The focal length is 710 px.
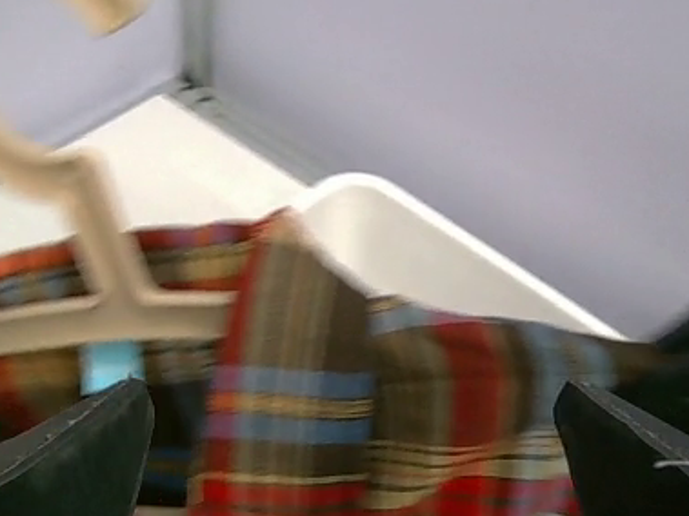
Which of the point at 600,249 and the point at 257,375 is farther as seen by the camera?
the point at 600,249

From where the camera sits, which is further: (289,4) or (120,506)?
(289,4)

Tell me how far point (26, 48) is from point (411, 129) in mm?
396

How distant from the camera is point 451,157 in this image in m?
0.774

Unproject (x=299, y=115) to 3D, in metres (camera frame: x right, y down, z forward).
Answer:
(-0.055, -0.175, 0.893)

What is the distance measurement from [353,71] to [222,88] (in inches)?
8.51

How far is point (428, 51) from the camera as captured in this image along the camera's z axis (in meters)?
0.720

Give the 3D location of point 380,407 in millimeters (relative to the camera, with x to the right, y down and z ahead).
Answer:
(12, 49, 230)

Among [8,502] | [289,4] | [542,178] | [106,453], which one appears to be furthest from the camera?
[289,4]

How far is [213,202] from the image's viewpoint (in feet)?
2.510

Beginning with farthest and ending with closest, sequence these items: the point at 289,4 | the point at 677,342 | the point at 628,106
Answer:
1. the point at 289,4
2. the point at 628,106
3. the point at 677,342

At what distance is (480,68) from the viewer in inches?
27.21

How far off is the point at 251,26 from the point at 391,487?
0.728 meters

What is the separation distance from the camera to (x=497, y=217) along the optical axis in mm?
779

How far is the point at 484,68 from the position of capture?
688 millimetres

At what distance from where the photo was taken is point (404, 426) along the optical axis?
0.753 ft

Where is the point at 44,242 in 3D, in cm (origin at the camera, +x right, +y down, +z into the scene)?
(-29.3, -1.4, 70.4)

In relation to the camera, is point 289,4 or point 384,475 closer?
point 384,475

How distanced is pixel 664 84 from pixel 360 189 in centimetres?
26.6

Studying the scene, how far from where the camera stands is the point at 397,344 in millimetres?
227

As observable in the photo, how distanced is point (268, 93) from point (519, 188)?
351mm

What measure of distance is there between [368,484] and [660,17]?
48.4 centimetres

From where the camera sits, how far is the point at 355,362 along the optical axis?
0.228 m
